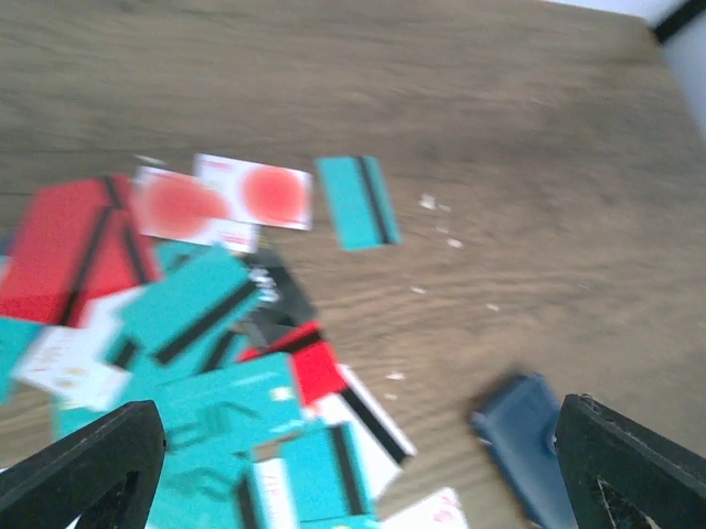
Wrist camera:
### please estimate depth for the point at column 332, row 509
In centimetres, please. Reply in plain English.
The point at column 332, row 509 is at a depth of 28.6 cm.

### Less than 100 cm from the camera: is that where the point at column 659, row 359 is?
Yes.

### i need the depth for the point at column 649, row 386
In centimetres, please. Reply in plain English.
From where the picture was taken, the point at column 649, row 386 is about 42.6 cm away.

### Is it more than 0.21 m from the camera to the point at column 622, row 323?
Yes.

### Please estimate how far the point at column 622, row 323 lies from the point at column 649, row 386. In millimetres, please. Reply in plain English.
A string stretched from the point at column 622, row 323 to the point at column 649, row 386 would measure 65 mm.

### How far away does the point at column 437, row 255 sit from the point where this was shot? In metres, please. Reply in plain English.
From the viewpoint of this photo, the point at column 437, row 255 is 0.384 m away.

